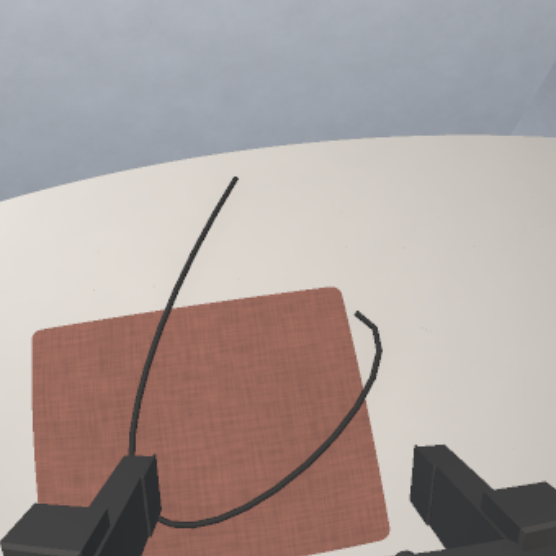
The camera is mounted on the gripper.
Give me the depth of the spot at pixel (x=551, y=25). Roughly 703mm
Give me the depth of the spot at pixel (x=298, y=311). Roughly 391mm
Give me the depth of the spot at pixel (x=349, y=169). Roughly 464mm
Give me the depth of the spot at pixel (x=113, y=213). Roughly 430mm
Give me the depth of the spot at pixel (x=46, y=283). Roughly 394mm
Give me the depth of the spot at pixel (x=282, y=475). Roughly 329mm
